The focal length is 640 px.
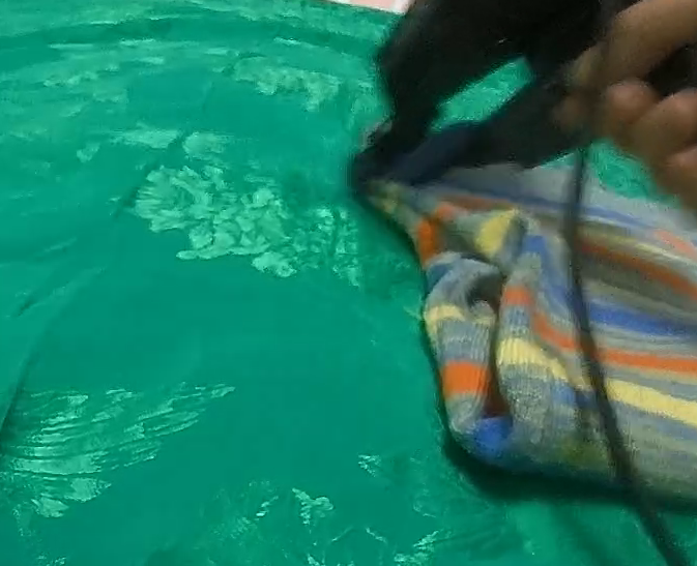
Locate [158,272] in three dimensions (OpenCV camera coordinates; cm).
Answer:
(-5.2, -0.4, 17.5)

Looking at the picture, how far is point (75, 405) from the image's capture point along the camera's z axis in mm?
124

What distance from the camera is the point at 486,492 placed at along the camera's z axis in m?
0.127

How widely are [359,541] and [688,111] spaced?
13.9 centimetres

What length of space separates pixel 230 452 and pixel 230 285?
0.064 m

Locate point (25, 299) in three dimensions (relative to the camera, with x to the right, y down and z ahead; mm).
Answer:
(-84, 1, 153)

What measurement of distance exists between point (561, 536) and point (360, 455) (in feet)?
0.151

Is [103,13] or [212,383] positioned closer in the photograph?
[212,383]

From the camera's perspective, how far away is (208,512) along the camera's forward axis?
0.108m

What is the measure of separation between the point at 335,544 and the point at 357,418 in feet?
0.116

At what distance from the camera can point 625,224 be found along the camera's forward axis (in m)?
0.318

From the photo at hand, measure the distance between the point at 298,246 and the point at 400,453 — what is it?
0.294ft

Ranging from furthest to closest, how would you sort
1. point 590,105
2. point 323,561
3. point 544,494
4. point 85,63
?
1. point 85,63
2. point 590,105
3. point 544,494
4. point 323,561

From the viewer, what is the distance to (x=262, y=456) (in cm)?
12.3

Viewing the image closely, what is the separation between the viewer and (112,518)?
0.102 metres

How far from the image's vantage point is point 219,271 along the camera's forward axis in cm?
18.2

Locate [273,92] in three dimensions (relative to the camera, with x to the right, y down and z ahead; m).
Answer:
(-0.042, -0.113, 0.363)

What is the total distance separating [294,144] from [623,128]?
0.153 meters

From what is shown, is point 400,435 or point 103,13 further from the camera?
point 103,13

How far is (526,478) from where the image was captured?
133 millimetres

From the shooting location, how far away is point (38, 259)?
171mm

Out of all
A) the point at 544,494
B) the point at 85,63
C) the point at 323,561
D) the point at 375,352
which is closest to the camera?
the point at 323,561

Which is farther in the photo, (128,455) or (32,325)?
(32,325)
